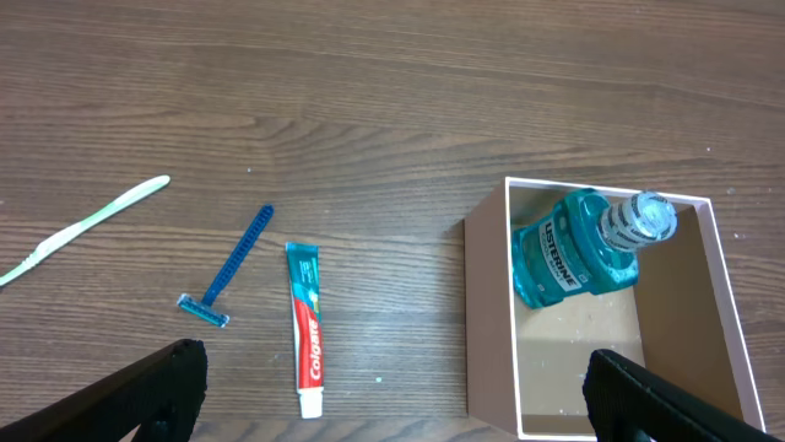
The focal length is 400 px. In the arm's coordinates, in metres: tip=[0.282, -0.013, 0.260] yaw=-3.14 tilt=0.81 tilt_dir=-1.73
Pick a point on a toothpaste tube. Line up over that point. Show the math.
Toothpaste tube: pixel (307, 325)
Where the gripper would land: (341, 362)
Gap right in the picture: about -0.031 m
Gap up in the picture: about 0.029 m
Picture right, in the arm's axes = (cos(yaw), sin(yaw)) = (cos(-3.14), sin(-3.14)) = (-1.000, -0.002)
Picture up, in the arm's axes = (-sin(yaw), cos(yaw)) = (0.002, -1.000)
Move = gap right * picture right + gap up * picture up = -0.031 * (-1.000, -0.002) + 0.029 * (0.002, -1.000) = (0.031, -0.029) m
New position = tip + move = (0.282, -0.013) + (0.031, -0.029) = (0.313, -0.042) m
Length of the move = sqrt(0.031^2 + (-0.029)^2) = 0.042 m
Already lined up (within 0.02 m)? 0.042 >= 0.02, so no
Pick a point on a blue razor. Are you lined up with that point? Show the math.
Blue razor: pixel (231, 263)
Where the gripper would land: (341, 362)
Gap right in the picture: about -0.103 m
Gap up in the picture: about 0.083 m
Picture right, in the arm's axes = (cos(yaw), sin(yaw)) = (cos(-3.14), sin(-3.14)) = (-1.000, -0.002)
Picture up, in the arm's axes = (-sin(yaw), cos(yaw)) = (0.002, -1.000)
Move = gap right * picture right + gap up * picture up = -0.103 * (-1.000, -0.002) + 0.083 * (0.002, -1.000) = (0.103, -0.083) m
New position = tip + move = (0.282, -0.013) + (0.103, -0.083) = (0.385, -0.096) m
Length of the move = sqrt(0.103^2 + (-0.083)^2) = 0.132 m
Lined up (within 0.02 m)? 0.132 >= 0.02, so no
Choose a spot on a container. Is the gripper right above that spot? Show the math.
Container: pixel (492, 321)
Where the gripper would land: (341, 362)
Gap right in the picture: about 0.112 m
Gap up in the picture: about 0.032 m
Picture right, in the arm's axes = (cos(yaw), sin(yaw)) = (cos(-3.14), sin(-3.14)) = (-1.000, -0.002)
Picture up, in the arm's axes = (-sin(yaw), cos(yaw)) = (0.002, -1.000)
Move = gap right * picture right + gap up * picture up = 0.112 * (-1.000, -0.002) + 0.032 * (0.002, -1.000) = (-0.112, -0.032) m
New position = tip + move = (0.282, -0.013) + (-0.112, -0.032) = (0.170, -0.045) m
Length of the move = sqrt((-0.112)^2 + (-0.032)^2) = 0.116 m
Lined up (within 0.02 m)? 0.116 >= 0.02, so no
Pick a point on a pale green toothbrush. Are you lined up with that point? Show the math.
Pale green toothbrush: pixel (85, 226)
Where the gripper would land: (341, 362)
Gap right in the picture: about -0.229 m
Gap up in the picture: about 0.109 m
Picture right, in the arm's axes = (cos(yaw), sin(yaw)) = (cos(-3.14), sin(-3.14)) = (-1.000, -0.002)
Picture up, in the arm's axes = (-sin(yaw), cos(yaw)) = (0.002, -1.000)
Move = gap right * picture right + gap up * picture up = -0.229 * (-1.000, -0.002) + 0.109 * (0.002, -1.000) = (0.229, -0.109) m
New position = tip + move = (0.282, -0.013) + (0.229, -0.109) = (0.511, -0.122) m
Length of the move = sqrt(0.229^2 + (-0.109)^2) = 0.254 m
Lined up (within 0.02 m)? 0.254 >= 0.02, so no
